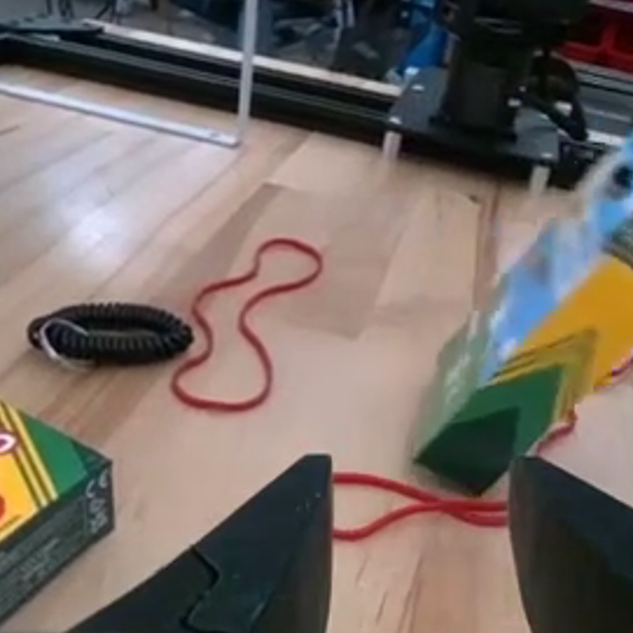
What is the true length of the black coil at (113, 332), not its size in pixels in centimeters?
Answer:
6.0 cm.
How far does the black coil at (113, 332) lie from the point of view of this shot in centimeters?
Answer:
29.6 cm.
